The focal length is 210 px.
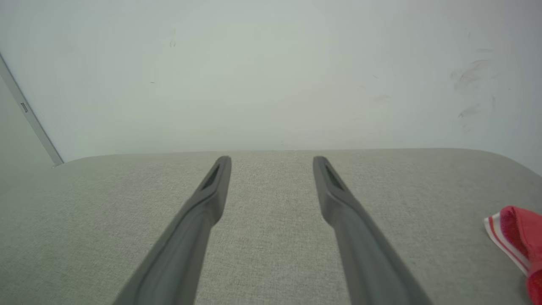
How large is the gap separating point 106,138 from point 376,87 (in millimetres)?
909

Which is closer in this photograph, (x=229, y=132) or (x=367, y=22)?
(x=367, y=22)

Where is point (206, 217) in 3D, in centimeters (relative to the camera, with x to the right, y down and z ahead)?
(-2.4, 2.5, 7.7)

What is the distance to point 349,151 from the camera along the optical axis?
0.430 meters

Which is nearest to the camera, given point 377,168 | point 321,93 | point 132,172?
point 377,168

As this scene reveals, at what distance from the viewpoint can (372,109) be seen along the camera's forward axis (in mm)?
530

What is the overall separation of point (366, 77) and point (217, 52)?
38.3cm

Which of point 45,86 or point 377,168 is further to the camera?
point 45,86

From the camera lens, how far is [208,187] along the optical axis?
0.282ft

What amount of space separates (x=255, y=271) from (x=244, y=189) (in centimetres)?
13.9

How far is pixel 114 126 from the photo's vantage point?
718mm

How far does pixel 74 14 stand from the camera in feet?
1.849

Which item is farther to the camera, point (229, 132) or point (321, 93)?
point (229, 132)

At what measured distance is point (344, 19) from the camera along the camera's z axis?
454mm

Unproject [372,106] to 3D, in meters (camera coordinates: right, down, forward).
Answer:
(0.263, -0.112, 0.527)

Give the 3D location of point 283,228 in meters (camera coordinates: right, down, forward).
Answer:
(0.017, 0.095, 0.253)

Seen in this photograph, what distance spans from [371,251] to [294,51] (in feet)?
1.703

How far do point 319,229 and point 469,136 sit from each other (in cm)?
54.6

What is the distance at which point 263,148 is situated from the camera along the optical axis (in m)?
0.639

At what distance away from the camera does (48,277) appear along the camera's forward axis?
0.226 meters

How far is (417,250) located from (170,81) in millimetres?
667

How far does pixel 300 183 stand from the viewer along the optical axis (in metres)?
0.331

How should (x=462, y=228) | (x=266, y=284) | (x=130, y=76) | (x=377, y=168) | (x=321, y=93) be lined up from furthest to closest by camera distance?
(x=130, y=76), (x=321, y=93), (x=377, y=168), (x=462, y=228), (x=266, y=284)
